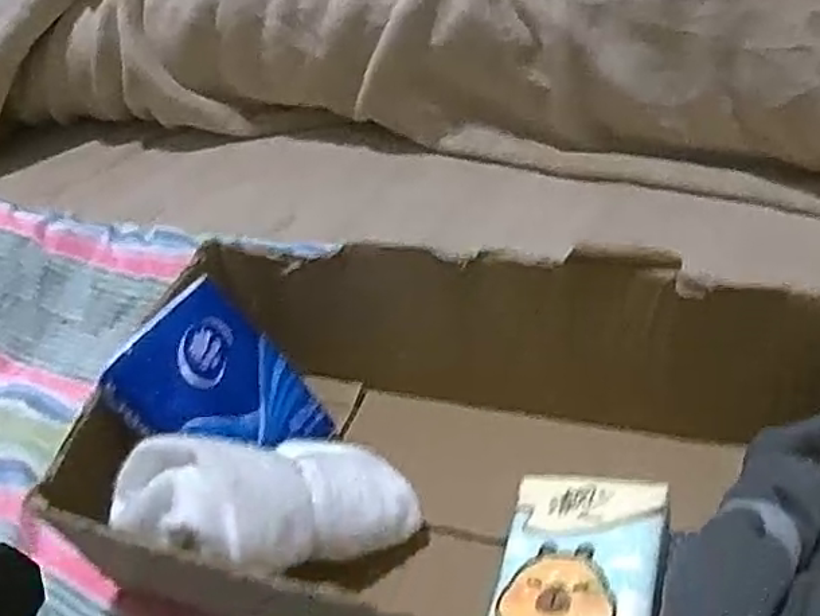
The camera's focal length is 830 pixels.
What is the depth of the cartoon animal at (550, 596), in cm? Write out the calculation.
Physical span ≈ 3.2 cm
Endpoints: (498, 596), (613, 596)
Span in pixels = 613 − 498 = 115 px
Depth = focal length × physical span / span in pixels = 830 × 3.2 / 115 = 23.1 cm
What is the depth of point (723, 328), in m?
0.246
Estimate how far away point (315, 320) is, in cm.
30.6
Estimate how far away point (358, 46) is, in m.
0.460
